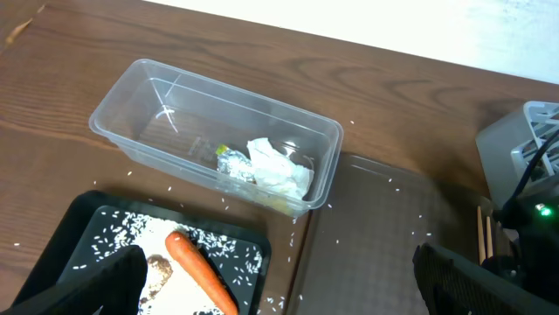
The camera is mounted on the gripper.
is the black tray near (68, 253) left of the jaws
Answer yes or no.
Yes
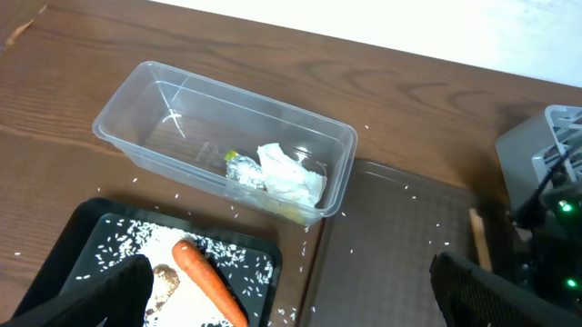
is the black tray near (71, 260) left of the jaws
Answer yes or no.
Yes
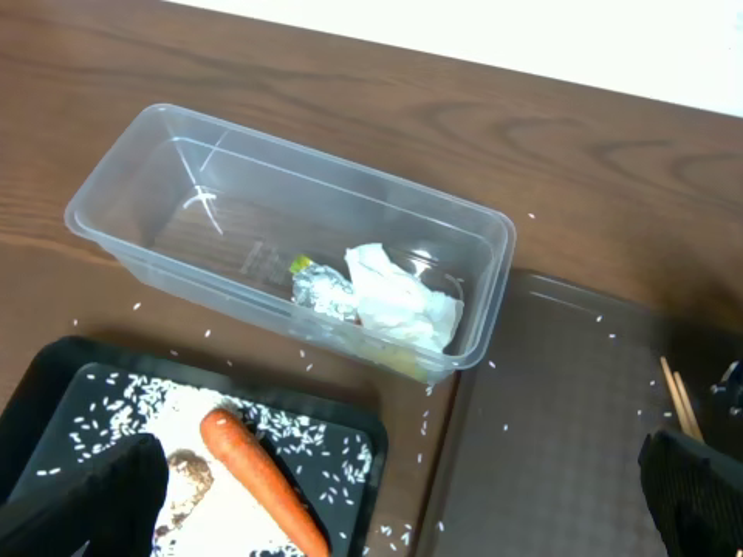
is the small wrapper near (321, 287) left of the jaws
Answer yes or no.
Yes
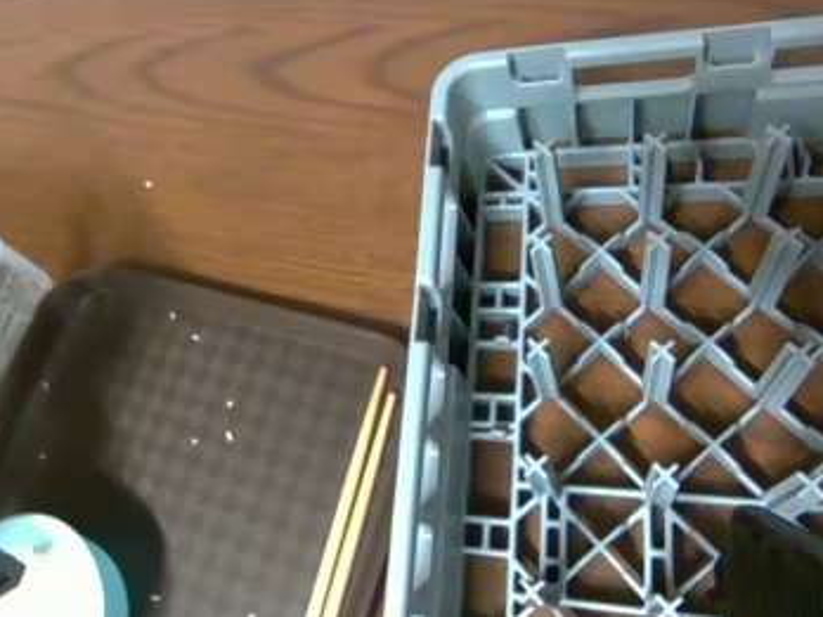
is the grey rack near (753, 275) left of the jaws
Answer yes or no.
No
